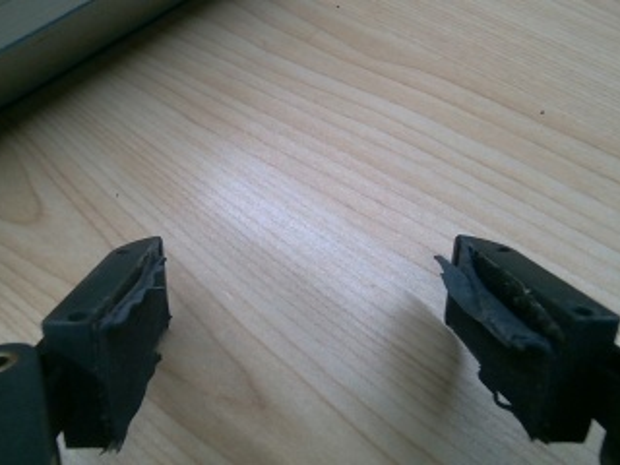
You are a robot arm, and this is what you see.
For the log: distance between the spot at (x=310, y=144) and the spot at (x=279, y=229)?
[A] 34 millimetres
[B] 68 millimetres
A

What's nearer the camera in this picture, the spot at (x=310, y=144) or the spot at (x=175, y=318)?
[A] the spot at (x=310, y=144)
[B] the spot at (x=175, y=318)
B

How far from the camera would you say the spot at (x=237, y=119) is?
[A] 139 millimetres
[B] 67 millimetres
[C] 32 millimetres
A

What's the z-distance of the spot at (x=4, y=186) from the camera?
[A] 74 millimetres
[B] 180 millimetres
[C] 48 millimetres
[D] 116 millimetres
D

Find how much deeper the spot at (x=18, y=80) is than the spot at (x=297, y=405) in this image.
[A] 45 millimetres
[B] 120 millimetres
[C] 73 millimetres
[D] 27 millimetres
D

